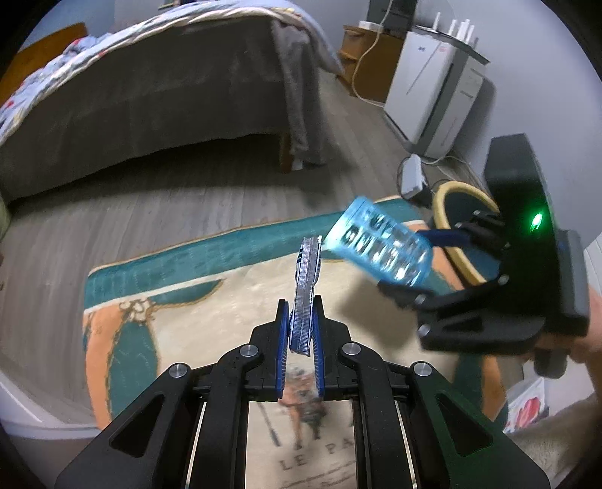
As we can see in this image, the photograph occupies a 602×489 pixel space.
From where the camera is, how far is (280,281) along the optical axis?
0.833 ft

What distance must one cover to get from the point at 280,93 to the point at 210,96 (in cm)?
17.9

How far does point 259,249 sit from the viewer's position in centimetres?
27.0

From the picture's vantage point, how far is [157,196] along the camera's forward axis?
60.3 cm

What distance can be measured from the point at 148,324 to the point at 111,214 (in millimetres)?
581

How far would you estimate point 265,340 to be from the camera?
0.271ft

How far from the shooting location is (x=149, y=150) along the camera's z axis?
54.8 cm

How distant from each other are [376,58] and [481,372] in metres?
1.555

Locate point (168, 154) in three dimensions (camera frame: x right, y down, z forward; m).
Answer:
(-0.501, -0.355, 0.718)

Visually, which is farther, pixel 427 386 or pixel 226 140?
pixel 226 140

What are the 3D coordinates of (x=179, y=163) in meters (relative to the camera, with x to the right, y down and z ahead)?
(-0.427, -0.295, 0.693)

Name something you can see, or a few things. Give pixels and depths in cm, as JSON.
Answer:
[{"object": "grey skirt", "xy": [151, 93], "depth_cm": 41.2}, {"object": "white appliance", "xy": [432, 86], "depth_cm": 65.2}, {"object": "power strip", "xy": [411, 177], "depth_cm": 71.4}, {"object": "thin silver-and-blue foil packet", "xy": [306, 271], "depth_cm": 11.4}]

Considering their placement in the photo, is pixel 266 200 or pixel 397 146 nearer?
pixel 266 200

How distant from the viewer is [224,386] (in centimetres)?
5.5

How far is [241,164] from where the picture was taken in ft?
2.347

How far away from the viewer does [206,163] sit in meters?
0.705

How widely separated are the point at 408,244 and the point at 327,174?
0.587m

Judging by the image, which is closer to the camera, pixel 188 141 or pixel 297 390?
pixel 297 390
